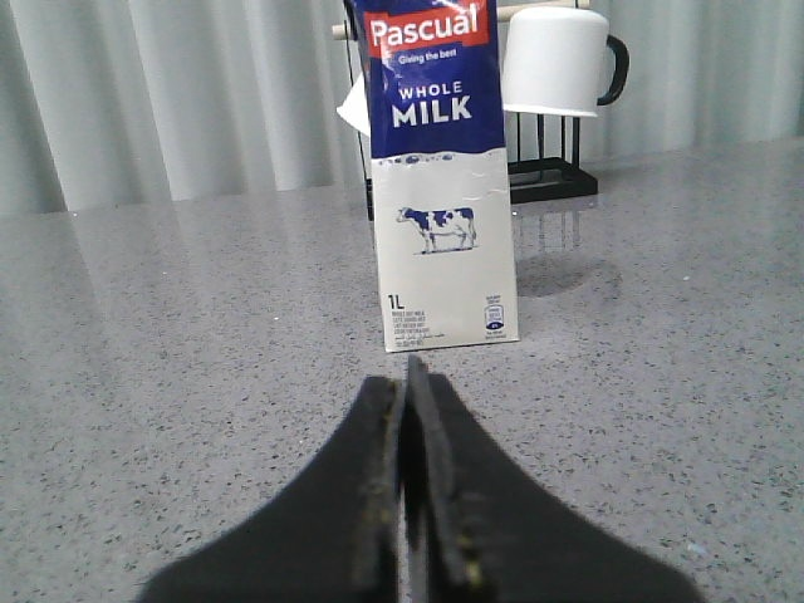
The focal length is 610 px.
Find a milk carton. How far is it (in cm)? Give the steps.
Location: (440, 176)
Edge pixels: (372, 176), (506, 167)
Span in the image = √((506 - 372)² + (176 - 167)²) = 134 px
True span ≈ 6.5 cm
Depth = focal length × true span / span in the image = 610 × 6.5 / 134 = 29.6 cm
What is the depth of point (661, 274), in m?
0.41
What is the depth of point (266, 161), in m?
0.78
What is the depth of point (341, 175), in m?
0.79
